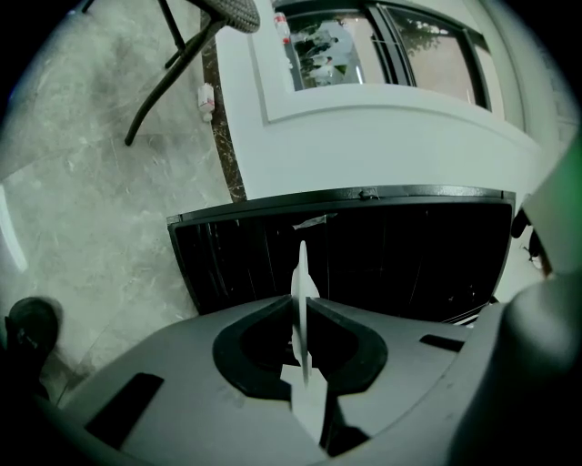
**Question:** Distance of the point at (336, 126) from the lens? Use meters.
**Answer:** 0.427

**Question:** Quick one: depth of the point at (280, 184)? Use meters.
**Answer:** 0.566

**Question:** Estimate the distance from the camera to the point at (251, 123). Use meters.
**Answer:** 0.469

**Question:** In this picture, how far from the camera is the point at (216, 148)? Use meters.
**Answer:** 0.537

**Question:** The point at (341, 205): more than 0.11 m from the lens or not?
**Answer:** yes

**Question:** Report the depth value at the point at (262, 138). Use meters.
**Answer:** 0.495

